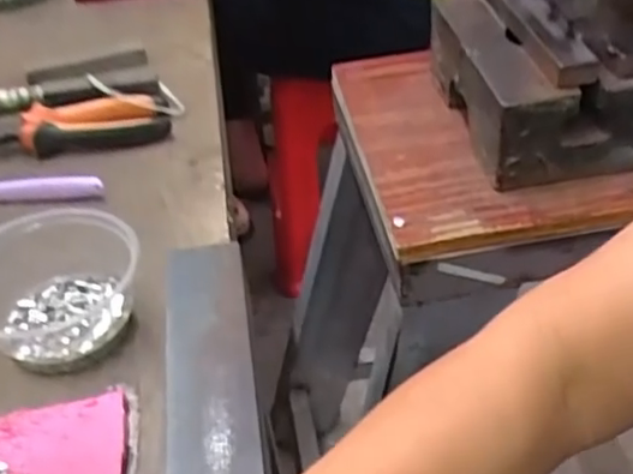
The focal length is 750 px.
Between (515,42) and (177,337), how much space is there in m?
0.382

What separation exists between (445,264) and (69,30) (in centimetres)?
51.0

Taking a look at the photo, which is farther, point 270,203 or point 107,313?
point 270,203

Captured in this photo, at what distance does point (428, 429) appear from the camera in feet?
1.012

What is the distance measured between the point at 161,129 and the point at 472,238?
271mm

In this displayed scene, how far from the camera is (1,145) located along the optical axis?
632 mm

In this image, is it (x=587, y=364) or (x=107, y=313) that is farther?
(x=107, y=313)

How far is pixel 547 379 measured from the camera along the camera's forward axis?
1.085ft

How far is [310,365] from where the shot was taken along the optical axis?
108.1 cm

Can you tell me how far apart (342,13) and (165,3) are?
42.0 centimetres

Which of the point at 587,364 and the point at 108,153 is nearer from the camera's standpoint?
the point at 587,364

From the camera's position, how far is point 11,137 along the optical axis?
24.64 inches

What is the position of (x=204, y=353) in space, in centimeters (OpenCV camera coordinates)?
(-6.5, 6.8, 44.4)

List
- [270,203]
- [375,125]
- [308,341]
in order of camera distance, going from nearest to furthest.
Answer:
[375,125], [308,341], [270,203]

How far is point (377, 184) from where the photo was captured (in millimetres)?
626

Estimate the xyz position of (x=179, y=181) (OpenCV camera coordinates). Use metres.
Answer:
(-0.104, -0.042, 0.592)

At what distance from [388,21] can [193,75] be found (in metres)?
0.573

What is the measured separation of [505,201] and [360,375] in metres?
0.607

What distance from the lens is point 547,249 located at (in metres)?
0.584

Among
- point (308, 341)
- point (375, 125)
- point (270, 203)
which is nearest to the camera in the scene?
point (375, 125)

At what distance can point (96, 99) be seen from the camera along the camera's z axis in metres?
0.645

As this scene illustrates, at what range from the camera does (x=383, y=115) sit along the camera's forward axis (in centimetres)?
70.3

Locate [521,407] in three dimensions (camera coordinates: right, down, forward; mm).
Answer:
(91, 76, 326)
